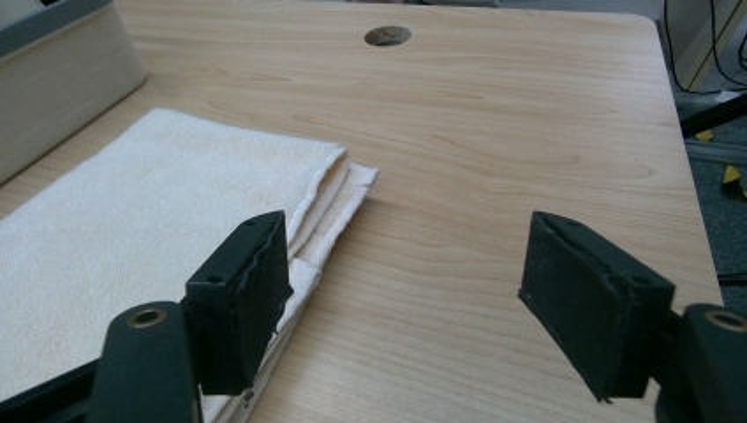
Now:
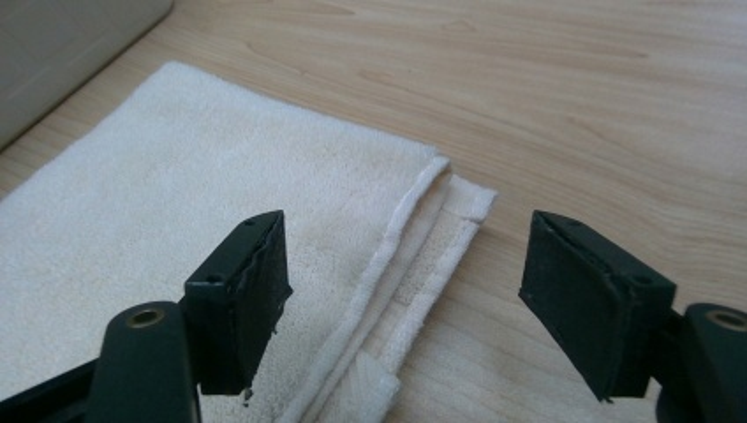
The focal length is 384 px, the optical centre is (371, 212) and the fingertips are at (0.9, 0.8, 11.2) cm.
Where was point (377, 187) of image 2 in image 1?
[302, 168]
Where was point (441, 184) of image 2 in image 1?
[342, 165]
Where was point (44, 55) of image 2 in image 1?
[45, 112]
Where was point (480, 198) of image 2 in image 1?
[368, 173]
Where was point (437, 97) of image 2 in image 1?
[348, 128]
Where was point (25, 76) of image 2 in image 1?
[29, 128]
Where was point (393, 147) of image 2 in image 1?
[312, 145]
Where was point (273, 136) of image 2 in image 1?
[234, 146]
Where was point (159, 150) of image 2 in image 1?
[152, 160]
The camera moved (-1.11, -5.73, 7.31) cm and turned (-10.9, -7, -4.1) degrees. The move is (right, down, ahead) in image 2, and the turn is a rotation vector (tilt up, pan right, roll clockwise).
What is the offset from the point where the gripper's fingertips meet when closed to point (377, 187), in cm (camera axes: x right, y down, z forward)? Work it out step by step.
In image 1: (302, 168)
Lens distortion: small
Without the rotation = (302, 168) rotated by (10.9, 7, 4.1) degrees = (354, 89)
Disparity in y = 89 - 187 = -98 px
Pixels from centre = 89 - 212 = -123 px
Depth = (focal length × move down - pixels from centre × move ahead) / disparity = (384 × (-5.73) - (-123) × 7.31) / (-98) = (-2200.32 - (-899.13)) / (-98) = -1301.19 / (-98) = 13.3 cm
Right of the camera = (x - centre x) × depth / focal length = (377 - 371) × 13.3 / 384 = 0.2 cm
Down from the camera = (y - centre y) × depth / focal length = (187 - 212) × 13.3 / 384 = -0.9 cm
From the fingertips = (right, down, depth) - fingertips = (0.2, -0.9, 13.3) - (0.9, 0.8, 11.2) = (-0.7, -1.7, 2.1) cm
Is that point where the fingertips would close? no
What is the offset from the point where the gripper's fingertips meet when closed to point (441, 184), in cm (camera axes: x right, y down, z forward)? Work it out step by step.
In image 1: (342, 165)
Lens distortion: small
Without the rotation = (342, 165) rotated by (10.9, 7, 4.1) degrees = (395, 88)
Disparity in y = 88 - 184 = -96 px
Pixels from centre = 88 - 212 = -124 px
Depth = (focal length × move down - pixels from centre × move ahead) / disparity = (384 × (-5.73) - (-124) × 7.31) / (-96) = (-2200.32 - (-906.44)) / (-96) = -1293.88 / (-96) = 13.5 cm
Right of the camera = (x - centre x) × depth / focal length = (441 - 371) × 13.5 / 384 = 2.5 cm
Down from the camera = (y - centre y) × depth / focal length = (184 - 212) × 13.5 / 384 = -1.0 cm
From the fingertips = (right, down, depth) - fingertips = (2.5, -1.0, 13.5) - (0.9, 0.8, 11.2) = (1.6, -1.8, 2.3) cm
Is that point where the fingertips would close? no
